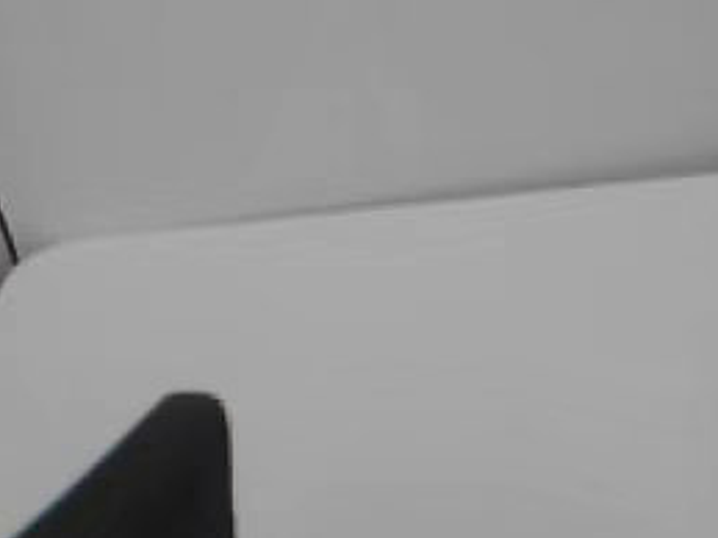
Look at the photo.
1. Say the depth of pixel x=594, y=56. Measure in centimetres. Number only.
63.9
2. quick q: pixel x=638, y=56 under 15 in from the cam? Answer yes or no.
no
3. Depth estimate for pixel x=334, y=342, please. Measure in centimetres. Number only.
60.9
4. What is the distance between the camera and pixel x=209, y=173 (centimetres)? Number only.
69.7
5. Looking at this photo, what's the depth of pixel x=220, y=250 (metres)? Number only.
0.690
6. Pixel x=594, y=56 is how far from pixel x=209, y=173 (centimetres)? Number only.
20.3
